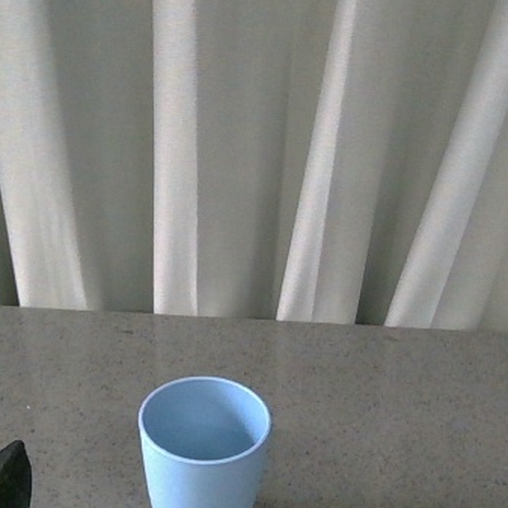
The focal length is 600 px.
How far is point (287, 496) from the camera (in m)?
0.45
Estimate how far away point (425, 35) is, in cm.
51.7
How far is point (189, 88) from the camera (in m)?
0.52
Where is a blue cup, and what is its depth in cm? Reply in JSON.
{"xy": [205, 468], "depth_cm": 32.7}
